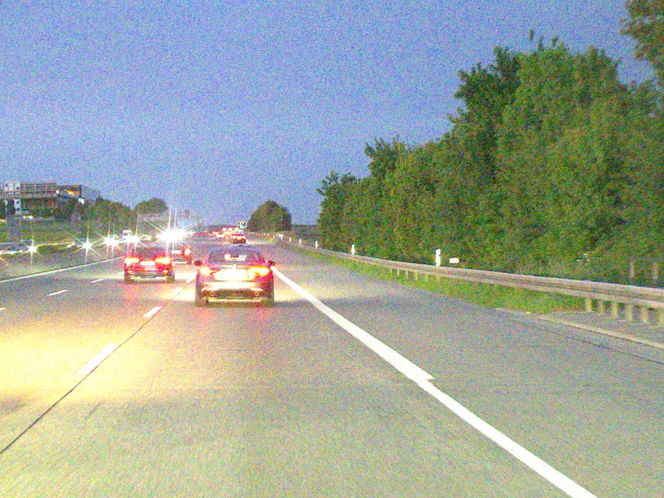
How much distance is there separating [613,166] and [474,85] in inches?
833

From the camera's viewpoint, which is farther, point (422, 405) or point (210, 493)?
point (422, 405)

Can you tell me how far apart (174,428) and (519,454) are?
10.8 ft

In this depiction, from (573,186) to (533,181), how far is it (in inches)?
305

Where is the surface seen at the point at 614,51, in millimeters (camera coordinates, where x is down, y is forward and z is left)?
(-6290, 64720, -9053)

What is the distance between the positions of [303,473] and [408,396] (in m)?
6.58

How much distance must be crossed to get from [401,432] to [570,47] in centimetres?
5659

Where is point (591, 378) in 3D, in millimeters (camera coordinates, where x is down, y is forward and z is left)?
(1429, 22301, -2878)

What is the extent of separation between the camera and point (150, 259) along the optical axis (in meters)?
71.7

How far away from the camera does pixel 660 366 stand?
2453 cm

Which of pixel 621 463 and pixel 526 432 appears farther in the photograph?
pixel 526 432

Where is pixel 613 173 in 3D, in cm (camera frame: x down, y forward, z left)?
(-210, 5631, -787)

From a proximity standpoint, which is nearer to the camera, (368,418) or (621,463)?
(621,463)

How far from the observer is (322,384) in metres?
21.3

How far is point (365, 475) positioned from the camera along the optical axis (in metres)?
13.1

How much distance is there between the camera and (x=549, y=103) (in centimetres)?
6846

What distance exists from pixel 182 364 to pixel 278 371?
163cm

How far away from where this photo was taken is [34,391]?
19.8 meters

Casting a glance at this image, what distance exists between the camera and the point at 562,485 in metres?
12.6

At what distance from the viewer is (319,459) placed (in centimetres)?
1404

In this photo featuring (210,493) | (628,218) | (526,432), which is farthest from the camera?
(628,218)

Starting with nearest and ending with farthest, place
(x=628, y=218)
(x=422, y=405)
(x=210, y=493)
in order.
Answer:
(x=210, y=493)
(x=422, y=405)
(x=628, y=218)

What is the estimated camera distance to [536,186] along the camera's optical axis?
6604 centimetres
